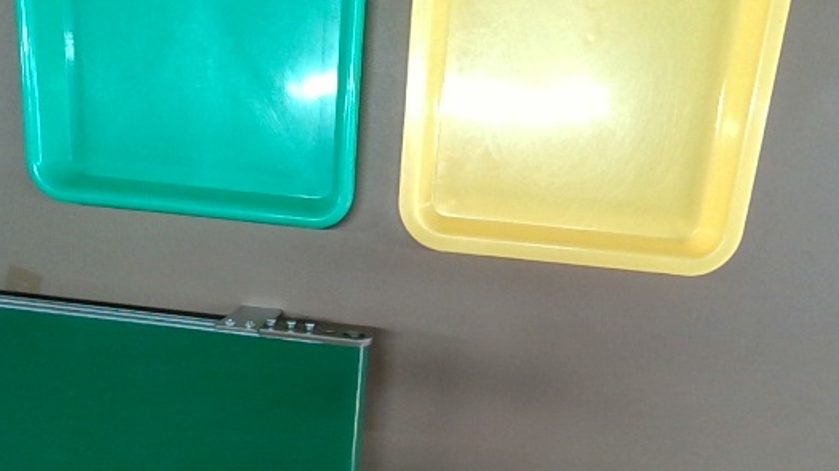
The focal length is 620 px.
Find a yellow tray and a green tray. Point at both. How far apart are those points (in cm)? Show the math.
Yellow tray: at (593, 66), depth ≈ 46.9 cm
Green tray: at (192, 56), depth ≈ 47.3 cm
Offset across the image ≈ 30.8 cm
Depth offset = 47.3 − 46.9 = 0.4 cm
Distance = √(offset across the image² + depth offset²) = √(30.8² + 0.4²) = 30.8 cm
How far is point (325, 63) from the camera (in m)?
0.473
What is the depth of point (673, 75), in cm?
47.0
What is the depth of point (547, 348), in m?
0.527
